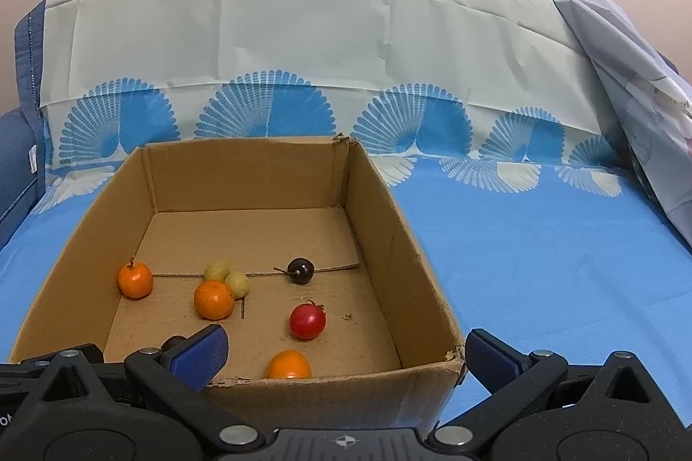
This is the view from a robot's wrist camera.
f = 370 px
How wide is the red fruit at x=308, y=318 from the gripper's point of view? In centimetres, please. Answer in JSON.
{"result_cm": 3.0}
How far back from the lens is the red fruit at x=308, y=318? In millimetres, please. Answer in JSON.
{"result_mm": 302}
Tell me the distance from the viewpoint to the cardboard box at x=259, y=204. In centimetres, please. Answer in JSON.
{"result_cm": 47.6}
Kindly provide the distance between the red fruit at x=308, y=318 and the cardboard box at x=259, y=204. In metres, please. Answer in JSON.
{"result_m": 0.226}
